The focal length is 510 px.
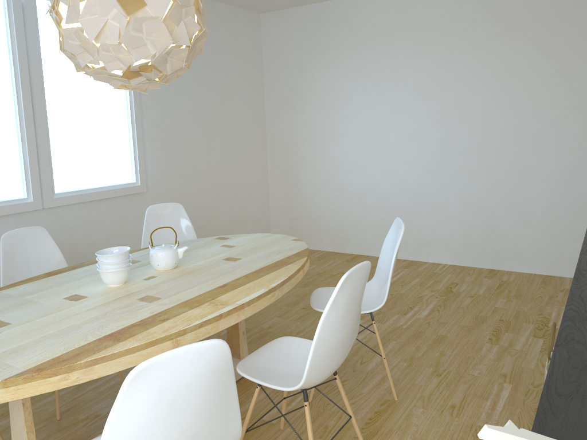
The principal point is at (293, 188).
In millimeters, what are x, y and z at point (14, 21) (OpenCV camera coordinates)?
(-1873, -1117, 3400)

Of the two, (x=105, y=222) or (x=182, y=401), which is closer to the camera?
(x=182, y=401)

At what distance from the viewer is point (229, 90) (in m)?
5.38

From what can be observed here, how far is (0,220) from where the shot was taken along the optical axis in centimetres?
341

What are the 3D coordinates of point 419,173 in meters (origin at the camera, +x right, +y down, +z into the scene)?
(1.25, -0.14, 5.03)

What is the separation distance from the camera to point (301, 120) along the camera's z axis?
5.68 meters

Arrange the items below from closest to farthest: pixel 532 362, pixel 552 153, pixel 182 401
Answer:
pixel 182 401
pixel 532 362
pixel 552 153

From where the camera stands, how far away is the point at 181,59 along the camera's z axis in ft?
6.90

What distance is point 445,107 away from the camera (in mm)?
4816

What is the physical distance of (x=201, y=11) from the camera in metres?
2.13

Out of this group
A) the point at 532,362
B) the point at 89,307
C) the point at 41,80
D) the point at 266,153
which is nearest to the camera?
the point at 89,307

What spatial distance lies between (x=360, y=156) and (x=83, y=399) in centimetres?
352

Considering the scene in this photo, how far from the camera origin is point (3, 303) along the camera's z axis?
211 centimetres

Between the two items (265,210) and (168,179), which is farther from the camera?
(265,210)

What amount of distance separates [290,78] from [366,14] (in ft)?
3.57

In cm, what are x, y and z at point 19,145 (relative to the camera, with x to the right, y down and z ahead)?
(-190, -30, 351)

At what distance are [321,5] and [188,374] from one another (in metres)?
4.83

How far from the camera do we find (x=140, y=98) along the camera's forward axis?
4.38 metres

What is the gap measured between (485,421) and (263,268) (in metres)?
1.26

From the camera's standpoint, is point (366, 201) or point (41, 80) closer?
point (41, 80)

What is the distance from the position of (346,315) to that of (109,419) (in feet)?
3.00

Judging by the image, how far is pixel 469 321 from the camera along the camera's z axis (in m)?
3.55

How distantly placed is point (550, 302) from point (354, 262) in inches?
74.1
